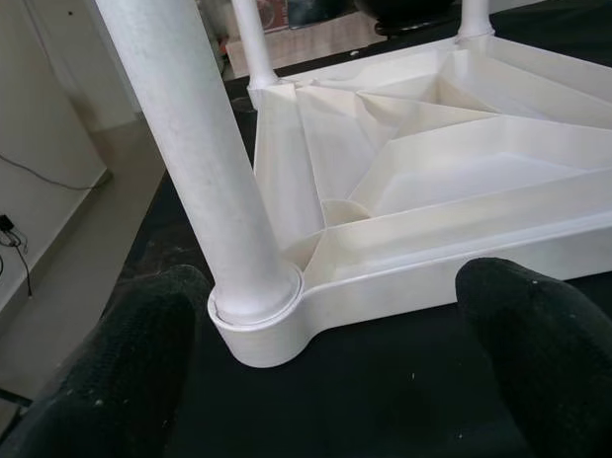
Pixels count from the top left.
Input: From the camera, how far is the point at (394, 257), in centimetres? Leave out the unit.
Output: 21.6
Input: How much further away from here is the point at (454, 190) than the point at (349, 417), in centimetres? Leave out the unit.
Output: 11.7
Input: Estimate the real-world distance between the point at (349, 417) and the point at (143, 370). In centimetres, please. Leave out the unit.
Output: 13.1
Input: Say whether the point at (143, 370) sits closer to the lens than the point at (267, 294) does.
Output: Yes
Input: distance the point at (454, 190) and the point at (551, 234)
In centimetres, please. Leave out the unit.
Output: 10.1
Input: At what distance from the camera does the point at (551, 234) appear, in centimetres? Leave out the unit.
Output: 19.8
